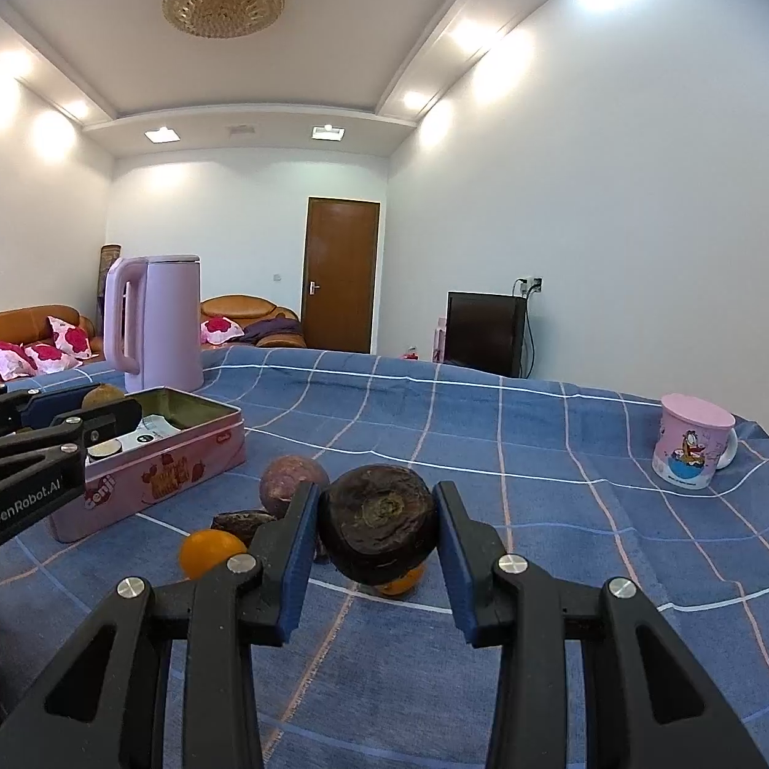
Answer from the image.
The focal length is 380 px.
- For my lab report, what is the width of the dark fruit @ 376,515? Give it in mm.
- 34 mm
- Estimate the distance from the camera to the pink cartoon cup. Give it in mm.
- 289 mm
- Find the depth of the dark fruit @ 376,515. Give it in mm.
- 103 mm
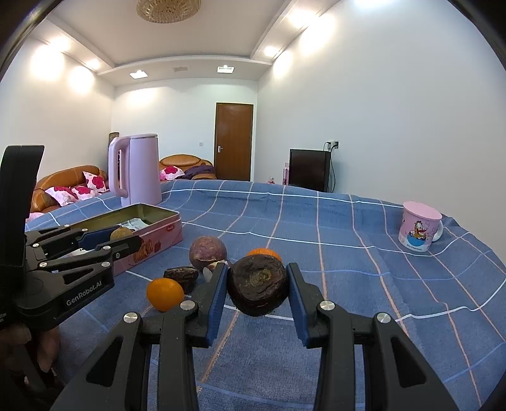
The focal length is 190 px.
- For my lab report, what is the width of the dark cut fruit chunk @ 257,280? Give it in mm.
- 35 mm
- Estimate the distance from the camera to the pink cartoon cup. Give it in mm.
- 283 mm
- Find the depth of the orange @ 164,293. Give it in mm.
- 160 mm
